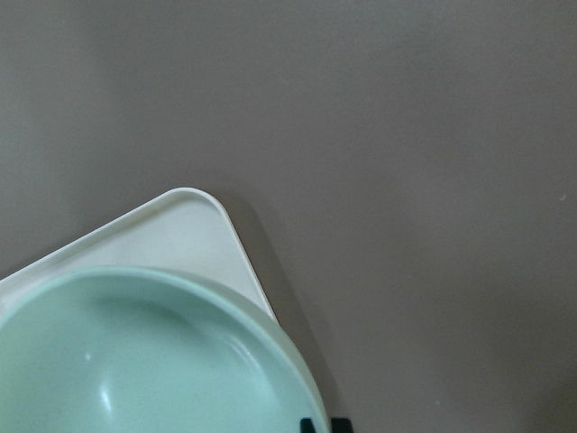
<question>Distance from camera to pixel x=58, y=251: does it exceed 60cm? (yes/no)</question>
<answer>no</answer>
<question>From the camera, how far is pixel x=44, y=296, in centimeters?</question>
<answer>The distance between the lens and pixel x=44, y=296 is 20.1cm.</answer>
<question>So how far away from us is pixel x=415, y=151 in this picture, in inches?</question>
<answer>In camera coordinates, pixel x=415, y=151 has a depth of 10.7in.</answer>
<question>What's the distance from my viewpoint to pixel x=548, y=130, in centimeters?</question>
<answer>The distance between the lens and pixel x=548, y=130 is 25.3cm.</answer>
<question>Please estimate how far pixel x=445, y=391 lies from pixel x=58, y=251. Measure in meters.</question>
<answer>Pixel x=445, y=391 and pixel x=58, y=251 sit about 0.315m from each other.</answer>
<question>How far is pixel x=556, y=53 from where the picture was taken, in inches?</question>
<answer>From the viewpoint of this photo, pixel x=556, y=53 is 9.7in away.</answer>
